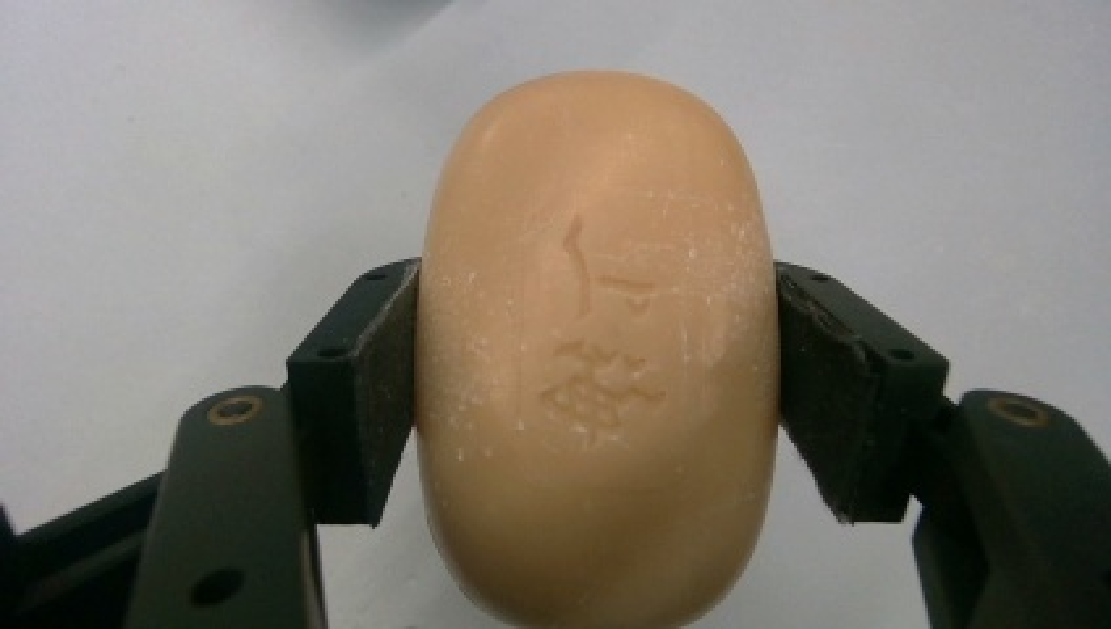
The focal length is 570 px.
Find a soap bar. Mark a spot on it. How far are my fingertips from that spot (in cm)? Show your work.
Where the fingertips would meet: at (580, 290), depth ≈ 10.8 cm
Soap bar: at (598, 334), depth ≈ 7.4 cm
Forward = object depth - fingertip depth = 7.4 - 10.8 = -3.4 cm
Right of the fingertips ≈ 0.1 cm
Down from the fingertips ≈ 0.7 cm
Distance = √(forward² + right² + down²) = √((-3.4)² + 0.1² + 0.7²) = 3.5 cm
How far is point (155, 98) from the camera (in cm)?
20.0
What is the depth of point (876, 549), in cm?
16.1
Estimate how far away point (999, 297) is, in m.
0.18
